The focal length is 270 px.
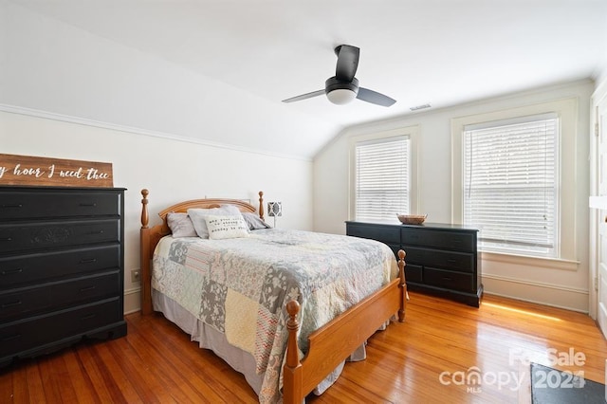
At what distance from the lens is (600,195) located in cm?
243

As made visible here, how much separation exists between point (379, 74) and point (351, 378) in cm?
267

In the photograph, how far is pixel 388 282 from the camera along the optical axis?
246 centimetres

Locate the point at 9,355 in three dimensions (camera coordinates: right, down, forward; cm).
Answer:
(-202, 105, 184)

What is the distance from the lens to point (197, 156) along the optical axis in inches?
136

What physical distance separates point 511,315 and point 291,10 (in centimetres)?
345

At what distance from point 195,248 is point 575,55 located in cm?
372

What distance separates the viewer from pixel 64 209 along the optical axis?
6.79ft

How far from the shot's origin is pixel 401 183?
13.6ft

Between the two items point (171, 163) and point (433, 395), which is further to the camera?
point (171, 163)

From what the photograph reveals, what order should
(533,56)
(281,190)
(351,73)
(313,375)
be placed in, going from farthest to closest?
(281,190) > (533,56) > (351,73) > (313,375)

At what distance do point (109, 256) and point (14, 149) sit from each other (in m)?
1.17

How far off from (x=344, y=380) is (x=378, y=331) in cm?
77

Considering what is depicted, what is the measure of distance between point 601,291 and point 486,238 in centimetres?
109

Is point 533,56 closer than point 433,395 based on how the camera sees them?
No

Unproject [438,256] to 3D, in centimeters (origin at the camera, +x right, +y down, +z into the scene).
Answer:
(162, 65, 323)

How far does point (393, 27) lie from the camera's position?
196 centimetres

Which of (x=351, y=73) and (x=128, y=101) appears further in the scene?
(x=128, y=101)

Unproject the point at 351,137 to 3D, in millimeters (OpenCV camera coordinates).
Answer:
(826, -1120, 4641)

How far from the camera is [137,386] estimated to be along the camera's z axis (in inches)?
68.6

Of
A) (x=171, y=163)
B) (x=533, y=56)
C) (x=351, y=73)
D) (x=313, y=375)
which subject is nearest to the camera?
(x=313, y=375)

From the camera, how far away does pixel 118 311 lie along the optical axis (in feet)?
7.68

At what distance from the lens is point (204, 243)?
8.05 feet
